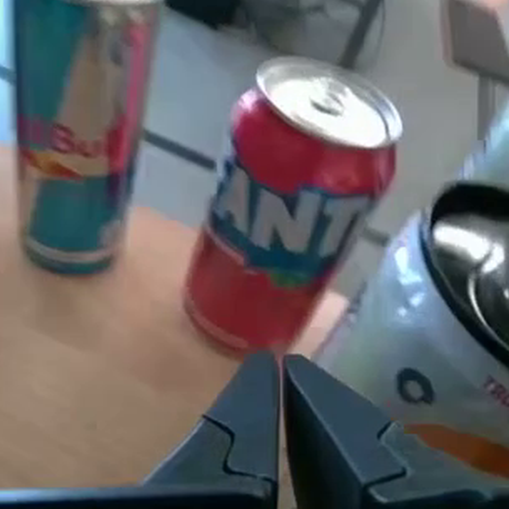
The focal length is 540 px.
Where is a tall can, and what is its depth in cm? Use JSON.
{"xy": [84, 20], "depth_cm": 17.3}
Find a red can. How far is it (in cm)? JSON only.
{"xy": [309, 162], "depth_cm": 17.8}
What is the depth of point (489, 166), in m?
0.172
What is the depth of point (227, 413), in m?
0.076
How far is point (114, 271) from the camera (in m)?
0.276
